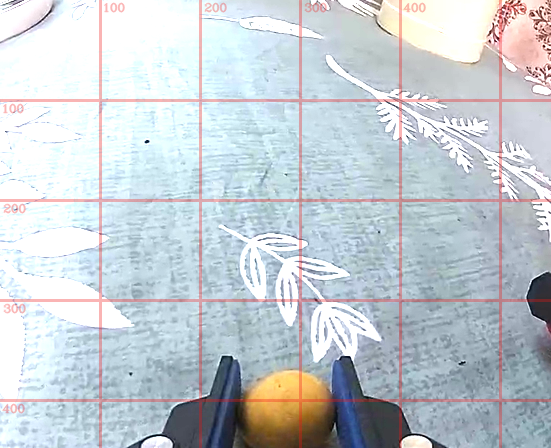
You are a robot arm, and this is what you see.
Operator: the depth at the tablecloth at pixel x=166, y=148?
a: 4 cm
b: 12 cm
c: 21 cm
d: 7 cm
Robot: c
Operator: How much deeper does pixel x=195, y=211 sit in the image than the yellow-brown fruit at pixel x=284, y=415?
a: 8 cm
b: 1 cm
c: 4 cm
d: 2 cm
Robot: a
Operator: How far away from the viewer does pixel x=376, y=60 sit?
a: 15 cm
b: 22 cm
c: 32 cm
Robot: c
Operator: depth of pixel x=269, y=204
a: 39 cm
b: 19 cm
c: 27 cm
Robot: b
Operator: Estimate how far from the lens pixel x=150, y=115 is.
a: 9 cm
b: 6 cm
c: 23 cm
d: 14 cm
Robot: c
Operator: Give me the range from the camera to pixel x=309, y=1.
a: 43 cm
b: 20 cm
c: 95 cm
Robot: a
